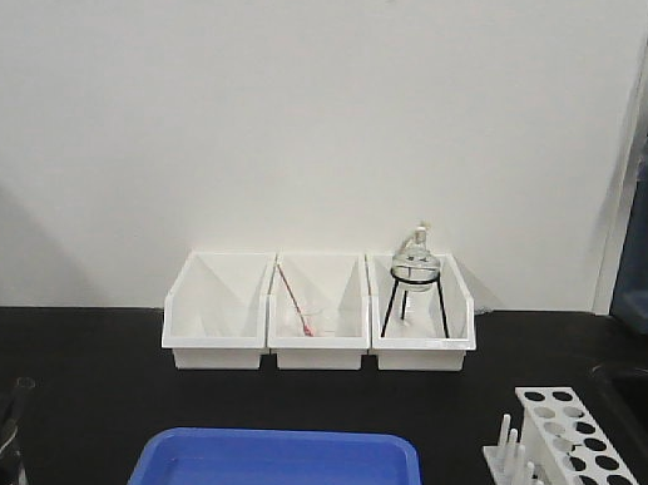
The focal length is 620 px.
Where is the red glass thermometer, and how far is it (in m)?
(307, 330), 1.039 m
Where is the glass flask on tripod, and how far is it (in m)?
(416, 267), 1.005 m
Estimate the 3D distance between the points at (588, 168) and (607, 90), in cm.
12.6
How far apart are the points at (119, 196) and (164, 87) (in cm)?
20.5
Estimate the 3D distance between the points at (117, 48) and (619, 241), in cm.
90.0
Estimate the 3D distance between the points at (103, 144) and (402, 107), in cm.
50.5
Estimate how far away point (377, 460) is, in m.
0.77
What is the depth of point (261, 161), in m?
1.04
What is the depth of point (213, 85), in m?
0.99
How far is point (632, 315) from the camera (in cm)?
105.4
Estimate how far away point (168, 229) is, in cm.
108.7
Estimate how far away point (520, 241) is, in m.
1.09
